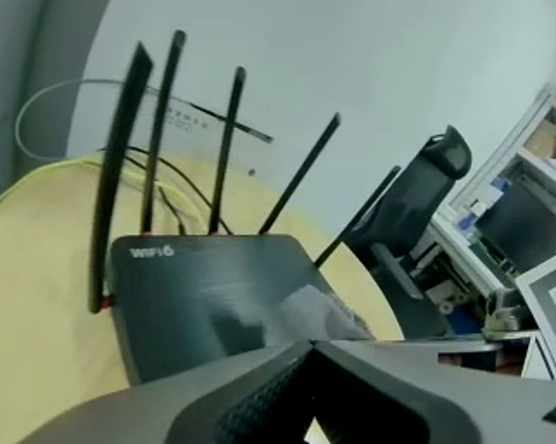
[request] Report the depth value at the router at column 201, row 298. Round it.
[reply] 24 cm
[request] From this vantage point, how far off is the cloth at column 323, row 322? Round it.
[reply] 20 cm
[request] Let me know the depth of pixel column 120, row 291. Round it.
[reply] 20 cm
